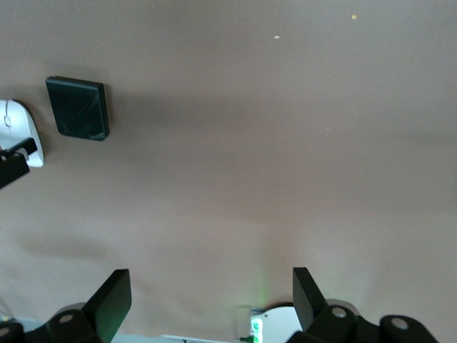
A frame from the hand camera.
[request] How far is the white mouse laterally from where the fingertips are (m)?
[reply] left by 0.301 metres
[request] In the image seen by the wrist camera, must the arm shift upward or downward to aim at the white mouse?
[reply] up
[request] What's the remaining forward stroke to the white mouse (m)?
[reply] 0.257 metres
